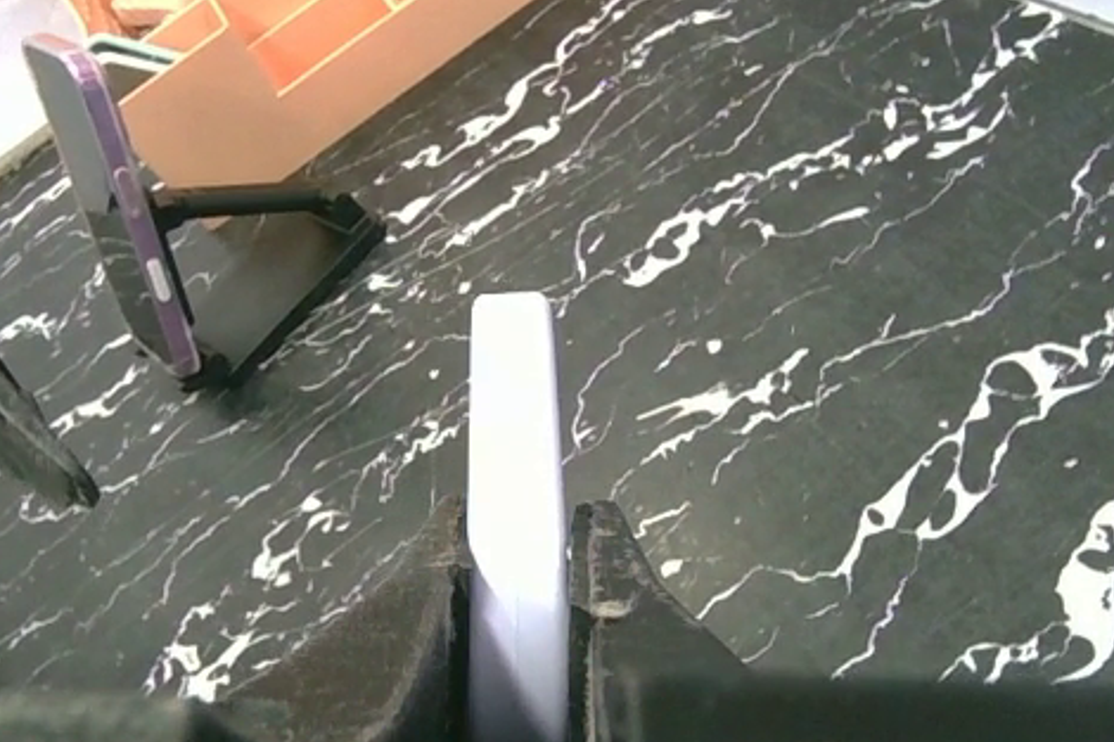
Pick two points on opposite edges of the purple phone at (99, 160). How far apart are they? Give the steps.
Physical span ≈ 14.7 cm
Edges: (56, 39), (176, 374)
Apparent span = sqrt((176 - 56)^2 + (374 - 39)^2) = 356 px
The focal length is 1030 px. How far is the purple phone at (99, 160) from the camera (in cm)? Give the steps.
Distance = focal length * physical span / apparent span = 1030 * 14.7 / 356 = 42.5 cm
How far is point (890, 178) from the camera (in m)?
0.394
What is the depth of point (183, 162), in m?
0.572
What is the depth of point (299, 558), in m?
0.407
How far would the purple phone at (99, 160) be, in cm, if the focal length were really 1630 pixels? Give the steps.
Distance = focal length * physical span / apparent span = 1630 * 14.7 / 356 = 67.3 cm
